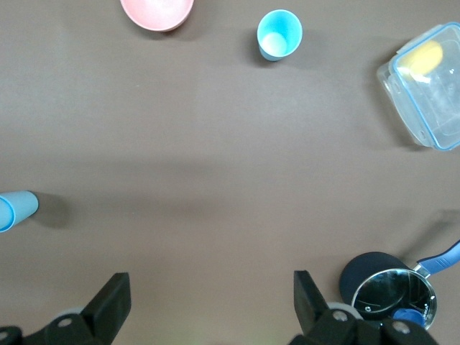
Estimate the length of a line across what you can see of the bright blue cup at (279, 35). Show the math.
Physical span: about 8.3 cm
Opposite edges: (257, 35), (302, 35)
Span in pixels = 302 - 257 = 45 px
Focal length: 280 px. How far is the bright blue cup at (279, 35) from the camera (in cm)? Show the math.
Depth = focal length * physical span / span in pixels = 280 * 8.3 / 45 = 51.6 cm
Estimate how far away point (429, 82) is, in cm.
51.6
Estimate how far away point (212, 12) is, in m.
0.549
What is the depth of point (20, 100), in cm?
58.9
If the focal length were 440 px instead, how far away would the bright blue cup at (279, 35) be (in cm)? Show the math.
Depth = focal length * physical span / span in pixels = 440 * 8.3 / 45 = 81.2 cm
